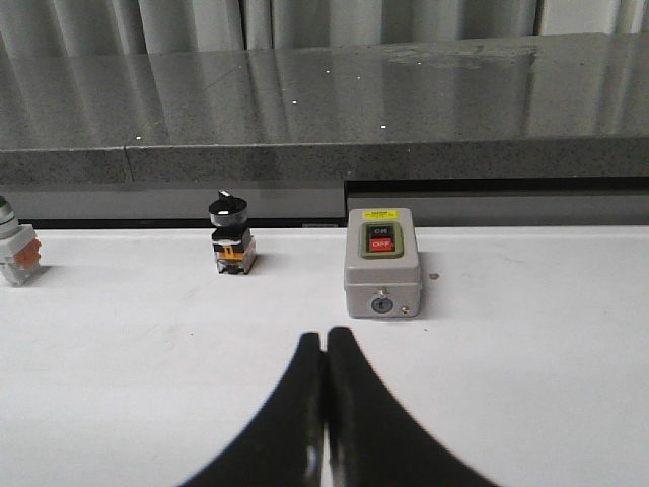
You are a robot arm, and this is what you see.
Depth of the surface at (279, 314) from the viewer? (in centimetres) Format: JSON
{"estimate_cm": 41.3}
Could you tell me how far apart the surface at (415, 320) and the surface at (577, 194) really are? (in centimetres) Format: JSON
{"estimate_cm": 23.2}
Give me the depth of the surface at (415, 320). (in centimetres) Format: JSON
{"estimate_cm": 39.3}
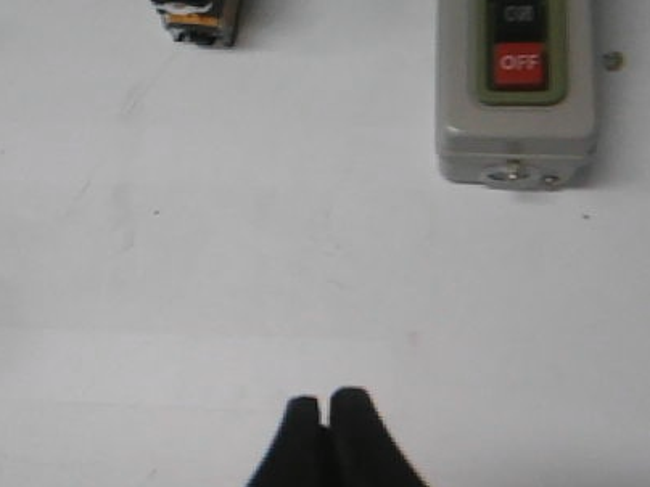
Depth of the surface at (55, 266) from the viewer? (in centimetres) Format: JSON
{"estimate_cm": 34.5}
Could you tell me how far apart the surface at (573, 26) and the surface at (49, 351) really are? (in centimetres) Format: JSON
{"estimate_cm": 24.7}
Give me the depth of the surface at (49, 351). (in centimetres) Format: JSON
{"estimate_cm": 33.3}
